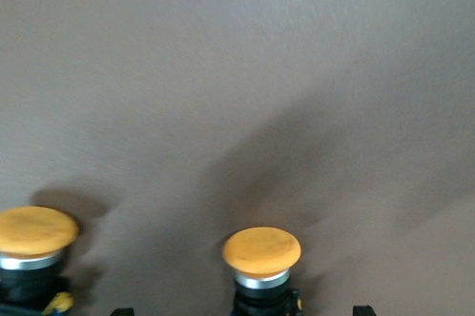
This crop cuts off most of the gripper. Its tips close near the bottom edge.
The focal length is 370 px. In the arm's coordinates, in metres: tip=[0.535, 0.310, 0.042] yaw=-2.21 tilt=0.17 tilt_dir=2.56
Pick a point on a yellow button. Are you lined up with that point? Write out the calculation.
Yellow button: pixel (259, 251)
Going straight down, the gripper lands at: (246, 288)
Error right in the image ~ 0.007 m
Error up in the image ~ 0.019 m
Image right, in the arm's axes = (cos(yaw), sin(yaw)) = (cos(-2.21), sin(-2.21)) = (-0.597, -0.803)
Image up, in the arm's axes = (-sin(yaw), cos(yaw)) = (0.803, -0.597)
Move = error right * image right + error up * image up = 0.007 * (-0.597, -0.803) + 0.019 * (0.803, -0.597) = (0.011, -0.017) m
Goal = tip + move = (0.535, 0.310) + (0.011, -0.017) = (0.546, 0.293) m
Distance to move = sqrt(0.011**2 + (-0.017)**2) = 0.02025 m
Lined up (within 0.02 m)? 0.02025 >= 0.02, so no
